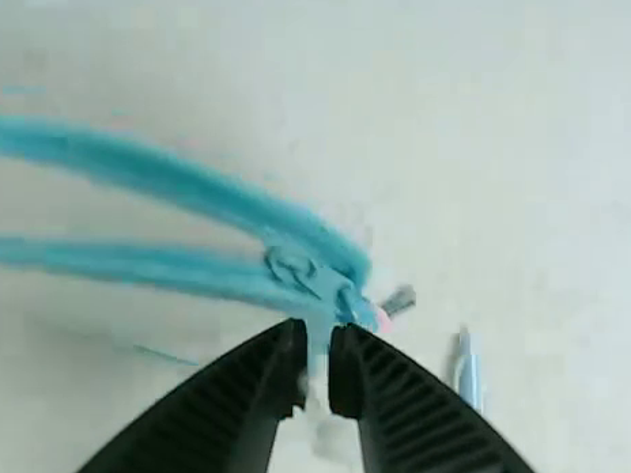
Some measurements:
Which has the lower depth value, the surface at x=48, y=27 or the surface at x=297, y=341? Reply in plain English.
Of the two, the surface at x=48, y=27 and the surface at x=297, y=341, the one nearest the camera is the surface at x=297, y=341.
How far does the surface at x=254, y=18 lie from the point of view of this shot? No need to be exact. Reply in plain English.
Seen from the camera, the surface at x=254, y=18 lies at a depth of 476 mm.
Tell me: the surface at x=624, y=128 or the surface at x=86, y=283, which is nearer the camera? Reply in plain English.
Measured from the camera, the closer of the surface at x=624, y=128 and the surface at x=86, y=283 is the surface at x=86, y=283.
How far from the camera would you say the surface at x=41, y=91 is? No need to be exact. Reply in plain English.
The range from the camera to the surface at x=41, y=91 is 447 mm.
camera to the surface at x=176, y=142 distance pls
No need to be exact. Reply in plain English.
Looking through the camera, the surface at x=176, y=142 is about 435 mm away.
